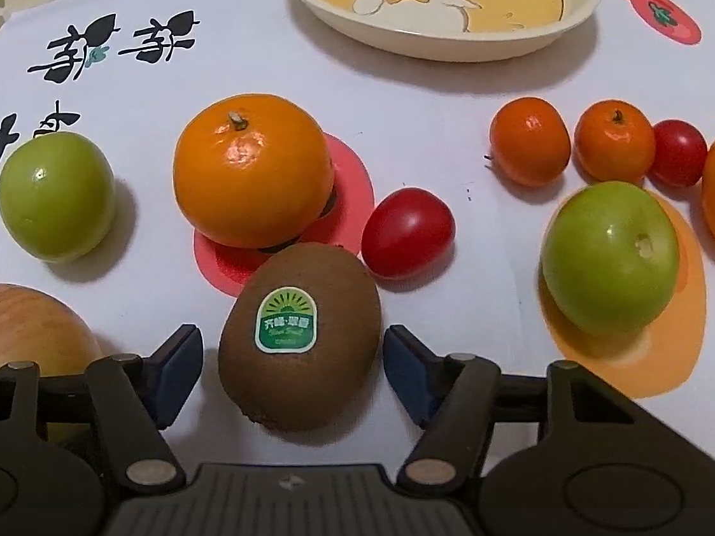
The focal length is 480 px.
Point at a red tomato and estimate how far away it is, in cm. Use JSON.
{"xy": [405, 232], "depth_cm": 15.8}
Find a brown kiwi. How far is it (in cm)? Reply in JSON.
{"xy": [298, 337], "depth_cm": 13.0}
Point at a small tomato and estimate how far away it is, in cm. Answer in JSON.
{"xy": [677, 151], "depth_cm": 15.4}
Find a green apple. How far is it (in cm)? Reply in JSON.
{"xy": [56, 194], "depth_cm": 17.1}
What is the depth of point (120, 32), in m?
0.288
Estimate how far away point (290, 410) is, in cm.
12.7
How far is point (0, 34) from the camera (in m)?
0.334
